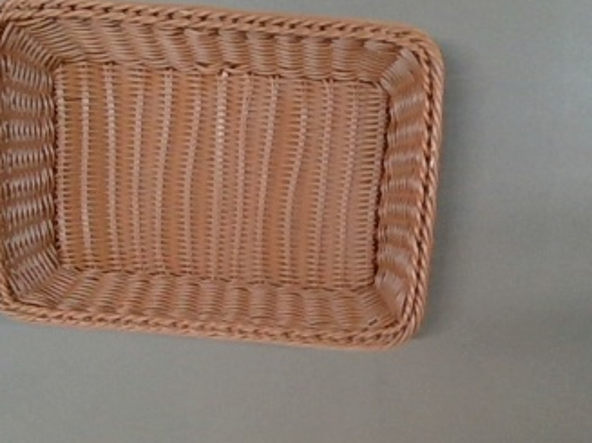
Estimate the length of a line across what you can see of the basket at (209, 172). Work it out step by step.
True span ≈ 24.3 cm
Opposite edges: (189, 333), (216, 10)
Span in pixels = √((216 − 189)² + (333 − 10)²) = 324 px
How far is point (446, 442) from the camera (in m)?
0.622
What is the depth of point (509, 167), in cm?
58.5
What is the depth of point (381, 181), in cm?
58.8
